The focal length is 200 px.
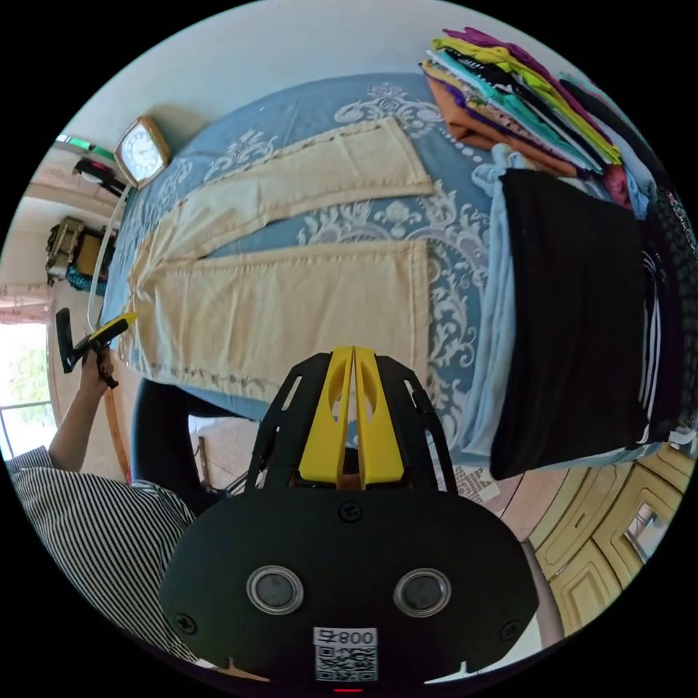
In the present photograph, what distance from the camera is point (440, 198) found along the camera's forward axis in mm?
238

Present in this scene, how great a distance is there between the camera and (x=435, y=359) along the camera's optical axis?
0.808 feet

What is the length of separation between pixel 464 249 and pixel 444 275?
2.06 inches

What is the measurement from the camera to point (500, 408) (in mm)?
194

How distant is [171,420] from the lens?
42.8 cm

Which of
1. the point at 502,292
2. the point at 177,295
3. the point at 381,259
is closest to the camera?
the point at 502,292

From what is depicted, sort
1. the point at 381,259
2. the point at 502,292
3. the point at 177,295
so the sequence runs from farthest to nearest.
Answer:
1. the point at 177,295
2. the point at 381,259
3. the point at 502,292

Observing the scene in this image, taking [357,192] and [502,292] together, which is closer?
[502,292]

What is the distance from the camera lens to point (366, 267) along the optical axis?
0.27 metres

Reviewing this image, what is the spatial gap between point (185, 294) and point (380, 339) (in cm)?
40.9

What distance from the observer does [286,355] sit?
287 millimetres

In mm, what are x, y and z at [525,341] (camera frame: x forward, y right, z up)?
(163, 178, 15)

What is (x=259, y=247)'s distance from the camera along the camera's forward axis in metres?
0.31

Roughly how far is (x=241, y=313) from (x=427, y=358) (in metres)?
0.30

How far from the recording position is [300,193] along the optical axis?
274mm

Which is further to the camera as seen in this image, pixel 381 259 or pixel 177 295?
pixel 177 295

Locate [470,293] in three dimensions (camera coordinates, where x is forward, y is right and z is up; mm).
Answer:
(237, 157, 82)

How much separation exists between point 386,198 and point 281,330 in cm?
25.9

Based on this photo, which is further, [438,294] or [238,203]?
[238,203]

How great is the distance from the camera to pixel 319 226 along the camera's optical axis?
281 mm

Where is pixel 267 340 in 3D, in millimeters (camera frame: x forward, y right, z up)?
(295, -127, 23)

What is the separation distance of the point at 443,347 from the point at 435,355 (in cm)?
1.6

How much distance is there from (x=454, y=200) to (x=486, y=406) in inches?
11.62
